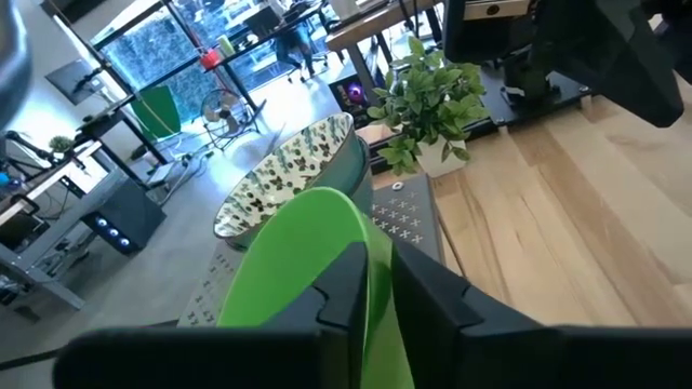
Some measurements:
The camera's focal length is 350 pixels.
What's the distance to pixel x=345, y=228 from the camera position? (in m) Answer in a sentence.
The z-distance from the camera to pixel x=345, y=228 is 0.132 m.
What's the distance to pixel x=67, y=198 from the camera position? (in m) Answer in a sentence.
The z-distance from the camera to pixel x=67, y=198 is 2.919 m.
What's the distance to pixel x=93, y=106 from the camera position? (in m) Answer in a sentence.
The z-distance from the camera to pixel x=93, y=106 is 3.583 m.
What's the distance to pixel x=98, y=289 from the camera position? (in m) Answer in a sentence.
The z-distance from the camera to pixel x=98, y=289 is 2.735 m.
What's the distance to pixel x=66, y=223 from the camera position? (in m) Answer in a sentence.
The z-distance from the camera to pixel x=66, y=223 is 2.690 m.
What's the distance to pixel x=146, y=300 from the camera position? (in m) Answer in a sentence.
The z-distance from the camera to pixel x=146, y=300 is 2.288 m.
